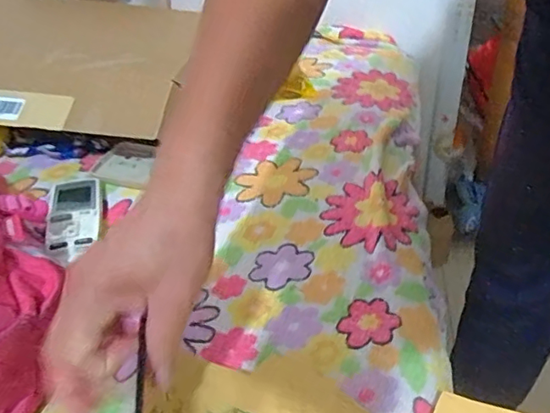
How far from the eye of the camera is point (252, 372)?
1.399 ft

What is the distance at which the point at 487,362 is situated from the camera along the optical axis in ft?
2.028

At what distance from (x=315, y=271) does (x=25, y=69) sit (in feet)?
1.492

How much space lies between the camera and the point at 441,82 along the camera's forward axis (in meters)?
1.024

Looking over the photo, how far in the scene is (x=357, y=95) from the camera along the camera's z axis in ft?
2.620

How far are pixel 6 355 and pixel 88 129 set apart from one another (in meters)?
0.342

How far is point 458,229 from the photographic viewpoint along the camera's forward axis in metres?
1.158

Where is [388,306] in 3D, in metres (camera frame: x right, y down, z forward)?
(0.107, 0.093, 0.485)

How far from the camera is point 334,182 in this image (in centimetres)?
63.3

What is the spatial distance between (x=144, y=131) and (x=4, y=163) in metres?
0.193

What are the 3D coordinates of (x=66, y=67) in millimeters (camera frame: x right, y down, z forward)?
(-253, -171, 712)

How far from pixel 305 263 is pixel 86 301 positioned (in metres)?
0.272

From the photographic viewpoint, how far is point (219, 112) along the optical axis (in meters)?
0.323

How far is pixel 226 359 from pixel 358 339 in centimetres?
11.2

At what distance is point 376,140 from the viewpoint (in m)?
0.691

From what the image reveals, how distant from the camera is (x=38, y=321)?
15.08 inches

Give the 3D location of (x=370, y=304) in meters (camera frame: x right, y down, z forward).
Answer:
(0.091, 0.090, 0.485)
